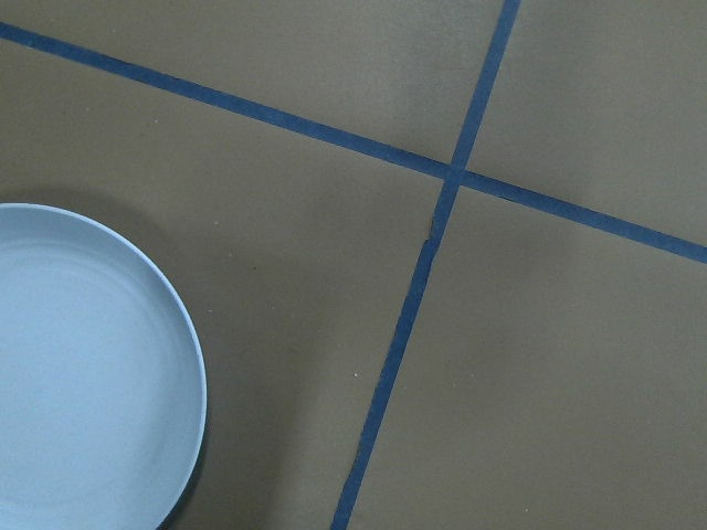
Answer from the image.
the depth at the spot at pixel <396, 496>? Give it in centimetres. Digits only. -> 32.4
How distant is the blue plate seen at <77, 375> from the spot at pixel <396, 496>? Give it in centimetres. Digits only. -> 21.5
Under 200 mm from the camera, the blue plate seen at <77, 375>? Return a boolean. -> false
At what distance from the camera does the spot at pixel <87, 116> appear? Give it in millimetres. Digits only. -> 326
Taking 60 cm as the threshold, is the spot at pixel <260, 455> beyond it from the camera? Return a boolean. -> false
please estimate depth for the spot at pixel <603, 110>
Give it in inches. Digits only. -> 12.7
